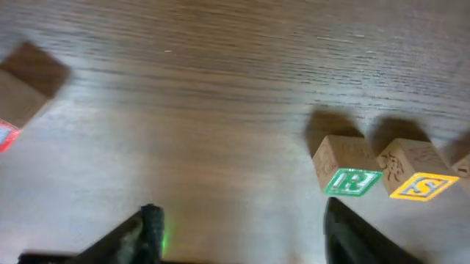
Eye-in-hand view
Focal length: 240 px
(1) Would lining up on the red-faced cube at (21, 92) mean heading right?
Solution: no
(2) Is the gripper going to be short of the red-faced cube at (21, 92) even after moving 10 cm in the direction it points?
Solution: no
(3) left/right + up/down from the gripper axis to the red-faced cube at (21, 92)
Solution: 12.3 cm left / 3.3 cm up
